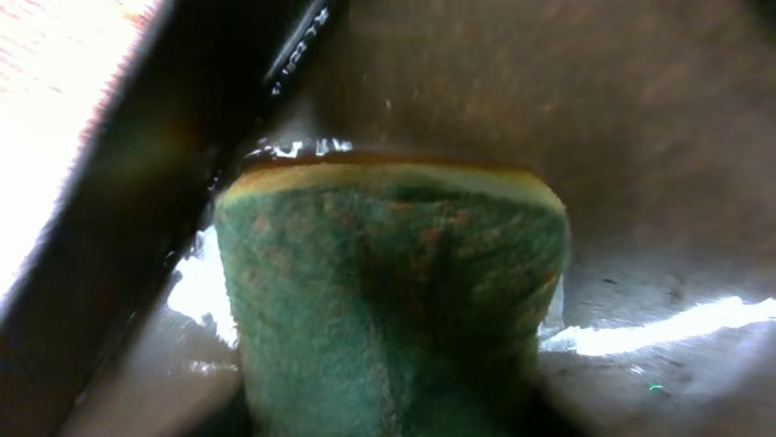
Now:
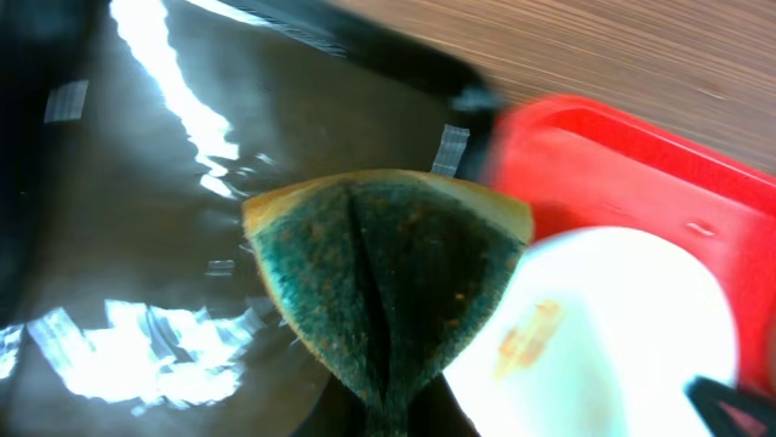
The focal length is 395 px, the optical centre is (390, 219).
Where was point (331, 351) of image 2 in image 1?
moved
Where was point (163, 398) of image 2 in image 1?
out of view
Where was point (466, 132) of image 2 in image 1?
out of view
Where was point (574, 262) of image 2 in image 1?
out of view
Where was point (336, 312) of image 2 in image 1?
moved
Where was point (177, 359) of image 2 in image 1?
out of view
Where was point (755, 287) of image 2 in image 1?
out of view
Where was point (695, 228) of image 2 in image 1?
out of view
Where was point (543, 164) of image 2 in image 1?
out of view
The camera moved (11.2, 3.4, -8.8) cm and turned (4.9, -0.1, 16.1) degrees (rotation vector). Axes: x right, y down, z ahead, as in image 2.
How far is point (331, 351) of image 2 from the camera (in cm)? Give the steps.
Match in image 1: it moved, so can't triangulate
Estimated depth ≈ 7.0 cm
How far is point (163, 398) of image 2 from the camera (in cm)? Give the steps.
Match in image 1: out of view, so can't triangulate
Estimated depth ≈ 20.3 cm
